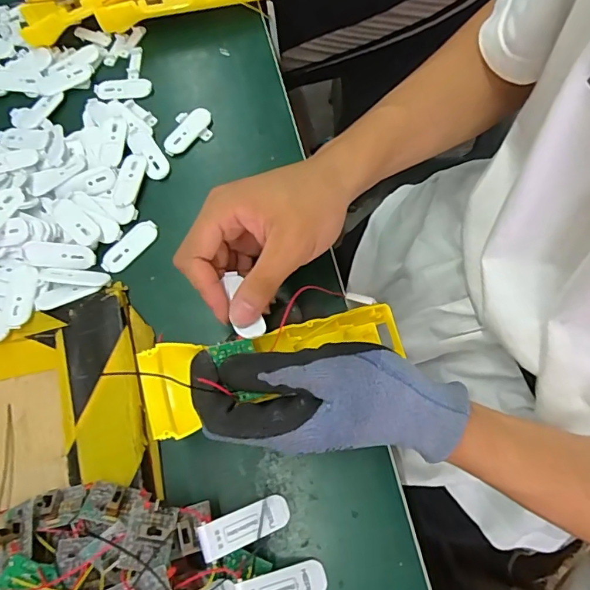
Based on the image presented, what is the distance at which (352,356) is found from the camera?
255mm

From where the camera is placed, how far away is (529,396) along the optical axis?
0.36 m

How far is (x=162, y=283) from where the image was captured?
1.161 ft

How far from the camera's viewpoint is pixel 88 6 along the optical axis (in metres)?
0.40

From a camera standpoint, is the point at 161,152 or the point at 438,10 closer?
the point at 161,152

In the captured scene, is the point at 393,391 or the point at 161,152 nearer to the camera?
the point at 393,391

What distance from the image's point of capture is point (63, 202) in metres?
0.36

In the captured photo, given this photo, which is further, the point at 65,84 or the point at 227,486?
the point at 65,84

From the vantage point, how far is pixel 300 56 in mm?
612

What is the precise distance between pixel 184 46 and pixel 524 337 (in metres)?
0.38

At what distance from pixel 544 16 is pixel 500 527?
15.07 inches

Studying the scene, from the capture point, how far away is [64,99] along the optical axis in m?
0.41

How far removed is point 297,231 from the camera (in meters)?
0.28

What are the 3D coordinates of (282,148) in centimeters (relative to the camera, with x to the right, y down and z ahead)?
(-1.0, -12.1, 38.8)

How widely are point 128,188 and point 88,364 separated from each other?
14.2cm

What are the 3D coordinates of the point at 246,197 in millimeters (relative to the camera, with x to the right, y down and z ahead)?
(-30, -59, 286)

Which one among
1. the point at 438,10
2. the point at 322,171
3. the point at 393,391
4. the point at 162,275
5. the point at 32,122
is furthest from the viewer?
the point at 438,10

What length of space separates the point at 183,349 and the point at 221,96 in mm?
247

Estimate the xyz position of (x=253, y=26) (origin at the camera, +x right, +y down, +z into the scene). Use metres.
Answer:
(-0.038, -0.245, 0.428)

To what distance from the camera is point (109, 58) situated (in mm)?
422

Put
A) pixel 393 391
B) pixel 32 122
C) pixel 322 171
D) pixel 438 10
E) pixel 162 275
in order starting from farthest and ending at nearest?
1. pixel 438 10
2. pixel 32 122
3. pixel 162 275
4. pixel 322 171
5. pixel 393 391

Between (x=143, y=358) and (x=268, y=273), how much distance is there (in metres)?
0.09

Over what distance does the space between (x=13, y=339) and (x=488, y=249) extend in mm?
338
